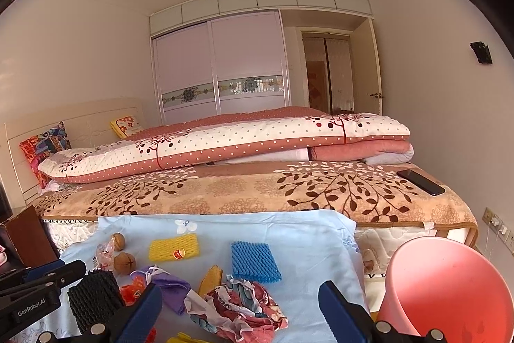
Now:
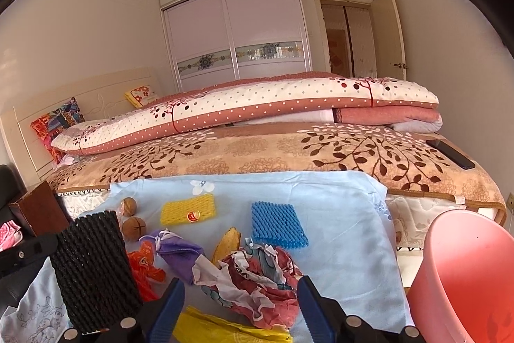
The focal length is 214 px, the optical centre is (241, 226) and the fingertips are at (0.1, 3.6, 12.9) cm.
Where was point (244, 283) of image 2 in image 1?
[227, 313]
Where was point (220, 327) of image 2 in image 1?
out of view
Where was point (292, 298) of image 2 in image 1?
[268, 324]
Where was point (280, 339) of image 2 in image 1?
out of view
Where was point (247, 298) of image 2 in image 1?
[230, 324]
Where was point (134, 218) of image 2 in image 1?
[124, 254]
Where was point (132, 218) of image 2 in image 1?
[122, 254]
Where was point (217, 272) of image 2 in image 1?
[205, 303]
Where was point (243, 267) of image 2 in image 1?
[225, 299]
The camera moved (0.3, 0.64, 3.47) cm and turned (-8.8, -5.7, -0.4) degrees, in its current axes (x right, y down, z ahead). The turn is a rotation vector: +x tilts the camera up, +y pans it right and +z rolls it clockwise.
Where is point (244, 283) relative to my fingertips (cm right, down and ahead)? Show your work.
In image 1: (227, 313)
Lens distortion: small
Without the rotation = (227, 313) rotated by (8.8, 5.7, 0.4) degrees = (248, 277)
Parallax in y = 277 - 283 = -6 px, too small to triangulate
Estimated depth: about 15.5 cm
Right of the camera = (x - centre x) * depth / focal length = (244 - 241) * 15.5 / 214 = 0.2 cm
Down from the camera = (y - centre y) * depth / focal length = (283 - 226) * 15.5 / 214 = 4.1 cm
Offset = (right, down, depth) - fingertips = (0.2, 4.1, 15.5) - (0.1, 3.6, 12.9) = (0.1, 0.5, 2.6) cm
Between the fingers? no
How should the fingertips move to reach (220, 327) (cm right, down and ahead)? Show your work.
In image 1: out of view, so can't triangulate
Estimated depth: about 14.2 cm
Right of the camera: about -1.5 cm
Down from the camera: about 7.3 cm
Offset = (right, down, depth) - fingertips = (-1.5, 7.3, 14.2) - (0.1, 3.6, 12.9) = (-1.6, 3.7, 1.3) cm
Between the fingers? no
